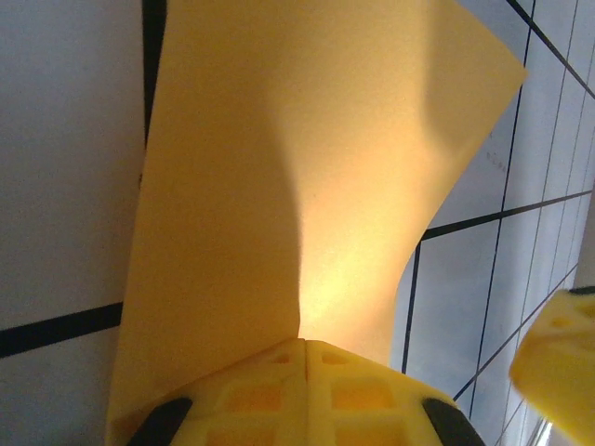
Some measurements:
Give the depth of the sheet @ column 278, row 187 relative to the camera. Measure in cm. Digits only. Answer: 7.8
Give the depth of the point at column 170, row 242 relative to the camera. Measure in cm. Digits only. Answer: 6.4
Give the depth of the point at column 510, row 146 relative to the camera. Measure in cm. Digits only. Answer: 19.8
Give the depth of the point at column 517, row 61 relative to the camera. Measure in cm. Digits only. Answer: 17.9
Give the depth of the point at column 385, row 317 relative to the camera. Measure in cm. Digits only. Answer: 12.7
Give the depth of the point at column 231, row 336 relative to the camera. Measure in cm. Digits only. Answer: 7.7
